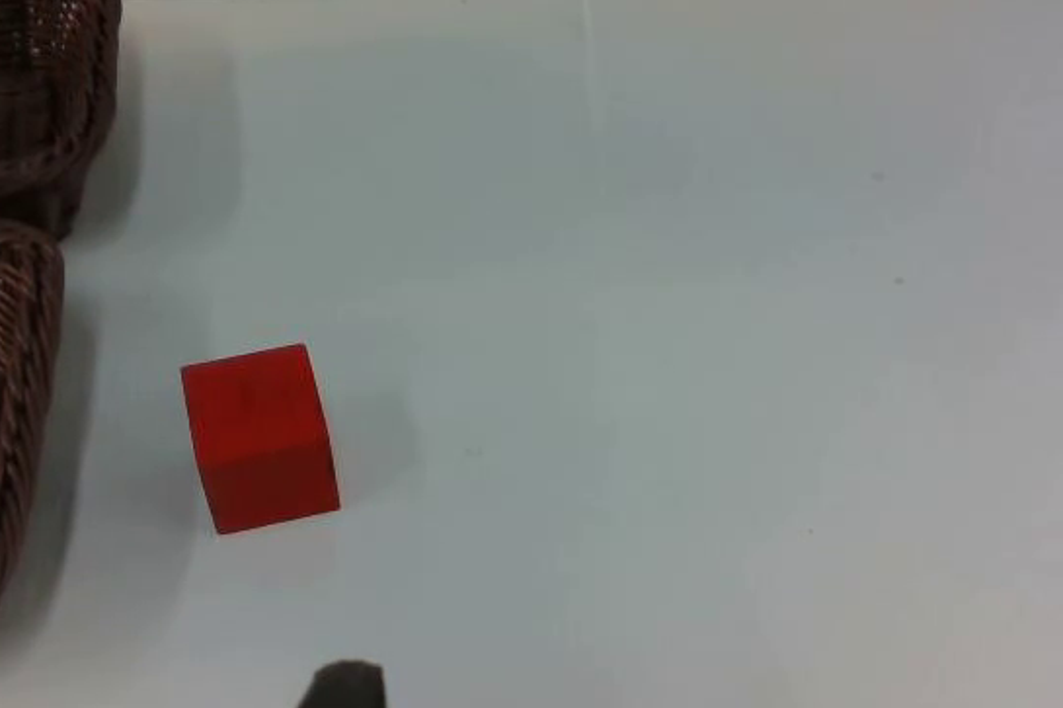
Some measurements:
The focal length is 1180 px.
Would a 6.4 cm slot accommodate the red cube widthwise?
yes
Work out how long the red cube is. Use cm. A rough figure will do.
about 7 cm
